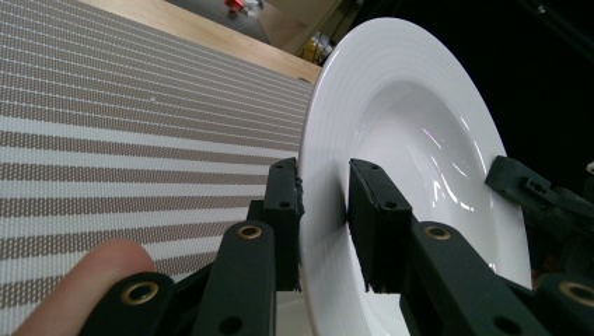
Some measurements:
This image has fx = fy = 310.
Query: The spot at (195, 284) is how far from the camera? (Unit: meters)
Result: Maybe 0.064 meters.
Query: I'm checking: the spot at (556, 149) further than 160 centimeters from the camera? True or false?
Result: False.
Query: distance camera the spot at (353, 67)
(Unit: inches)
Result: About 4.5 inches from the camera.
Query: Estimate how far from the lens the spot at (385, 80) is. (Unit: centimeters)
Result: Looks like 13.6 centimeters.
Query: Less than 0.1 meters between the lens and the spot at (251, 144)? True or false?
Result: False.
